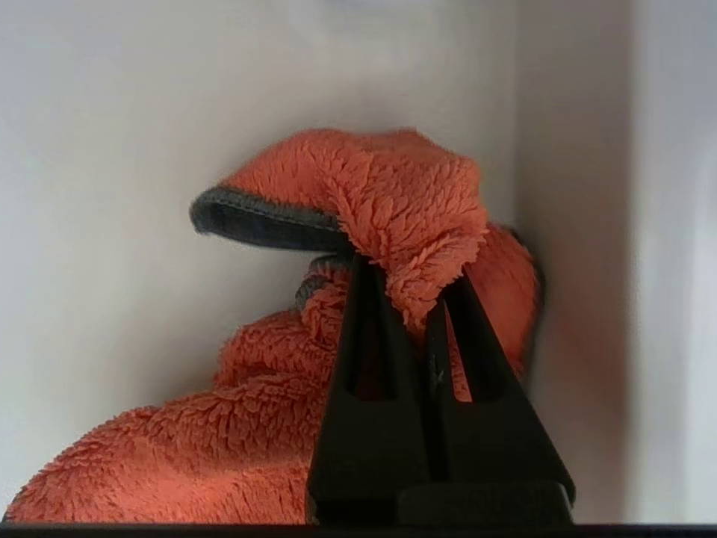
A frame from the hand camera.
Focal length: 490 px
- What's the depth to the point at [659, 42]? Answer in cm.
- The depth is 11.5 centimetres.
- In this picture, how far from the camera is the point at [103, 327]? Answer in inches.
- About 6.2 inches.
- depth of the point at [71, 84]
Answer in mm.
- Maybe 155 millimetres.
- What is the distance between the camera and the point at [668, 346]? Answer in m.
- Somewhere near 0.111 metres.
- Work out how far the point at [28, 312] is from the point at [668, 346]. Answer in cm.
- It's about 18.4 centimetres.
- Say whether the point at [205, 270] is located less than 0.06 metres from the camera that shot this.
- No
